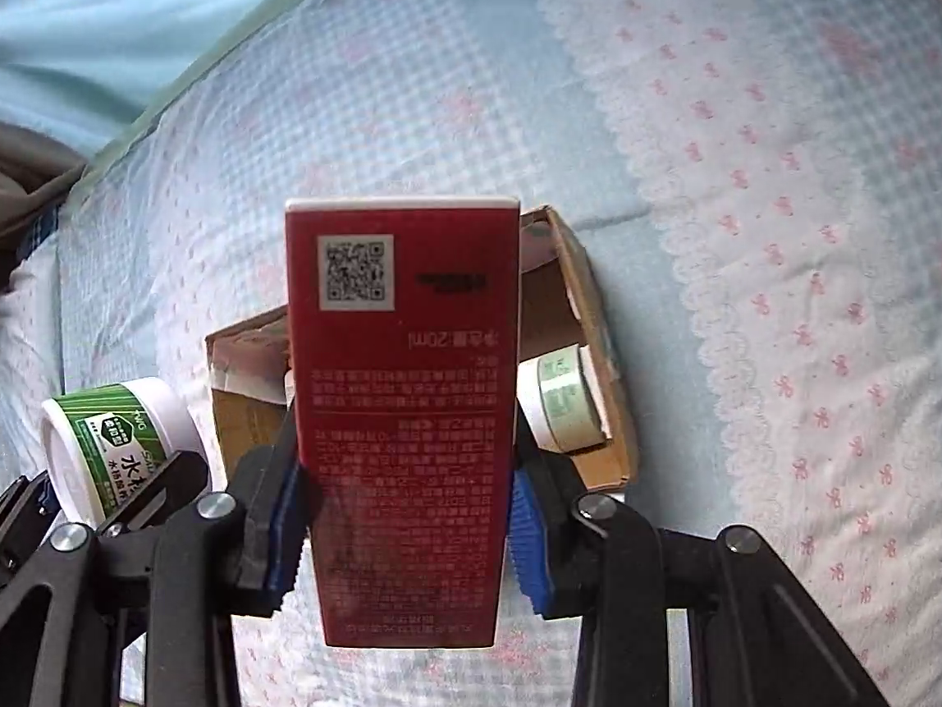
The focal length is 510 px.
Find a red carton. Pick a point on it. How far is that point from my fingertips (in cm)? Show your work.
Where the fingertips would meet: pixel (404, 419), depth ≈ 12.9 cm
Red carton: pixel (403, 294), depth ≈ 8.4 cm
Forward = object depth - fingertip depth = 8.4 - 12.9 = -4.5 cm
Right of the fingertips ≈ -0.1 cm
Down from the fingertips ≈ -3.4 cm
Straight-line distance = sqrt(forward^2 + right^2 + down^2) = sqrt((-4.5)^2 + (-0.1)^2 + (-3.4)^2) = 5.6 cm
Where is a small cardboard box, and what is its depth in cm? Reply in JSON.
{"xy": [239, 372], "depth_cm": 43.0}
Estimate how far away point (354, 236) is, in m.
0.083
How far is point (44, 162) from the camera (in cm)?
94.0
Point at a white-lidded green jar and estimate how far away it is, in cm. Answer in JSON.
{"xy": [107, 438], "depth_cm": 15.9}
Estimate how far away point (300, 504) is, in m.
0.087
